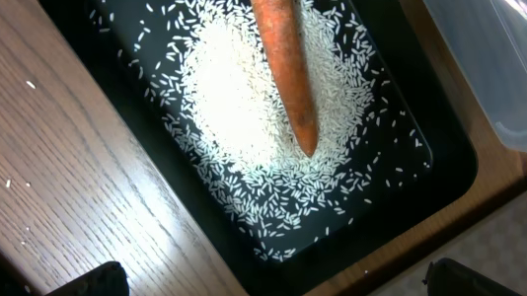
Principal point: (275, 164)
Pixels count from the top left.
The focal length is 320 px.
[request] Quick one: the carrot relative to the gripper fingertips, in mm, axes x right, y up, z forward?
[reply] (0, 125, 112)
